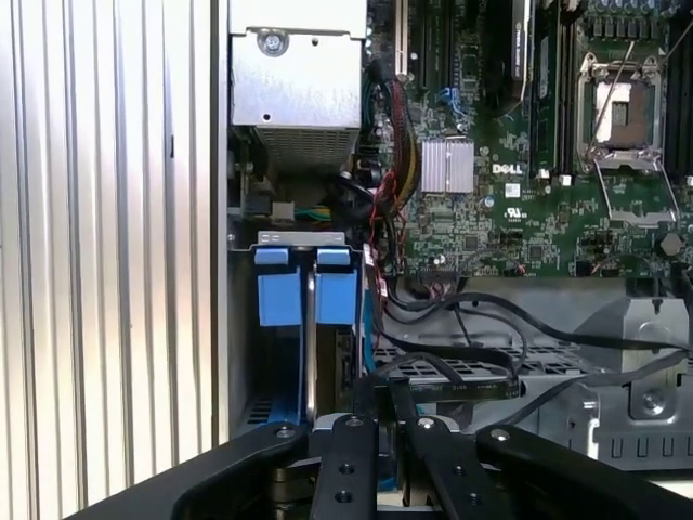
**Question:** Can you see whether the point at (667, 407) or the point at (493, 456) is farther from the camera?
**Answer:** the point at (667, 407)

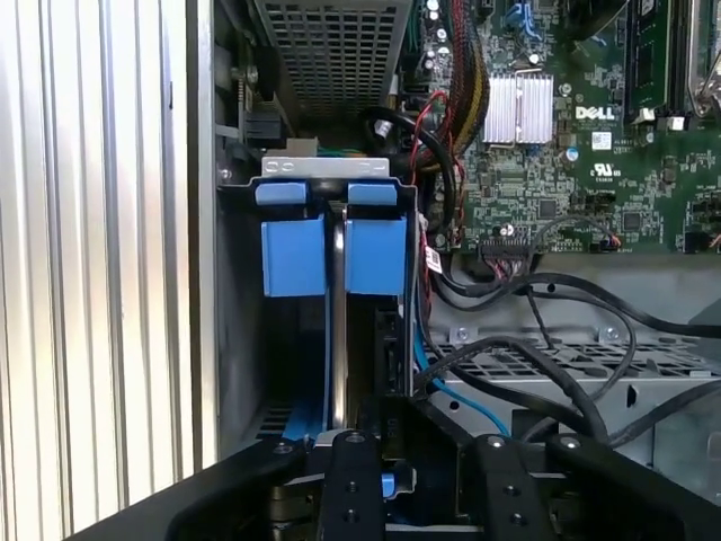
**Question:** Can you see whether the point at (98, 184) or the point at (397, 24) is farther from the camera?
**Answer:** the point at (98, 184)

